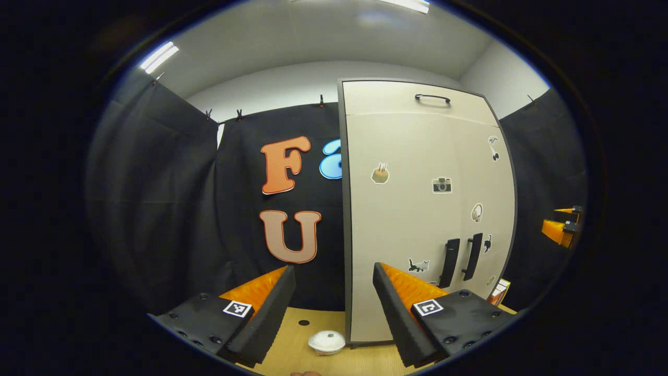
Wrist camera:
Q1. Does the point at (390, 311) appear closer to the camera than the point at (324, 107) in this picture?
A1. Yes.

Q2. What is the Euclidean distance between the point at (324, 107) and the point at (418, 127)? Give it in cm.
A2. 70.1 cm.

Q3. does the point at (392, 127) exceed 69 cm in distance from the camera
A3. No.

Q4. Compute the depth of the point at (217, 262) in camera coordinates. Give it in cm.
A4. 59.9 cm.

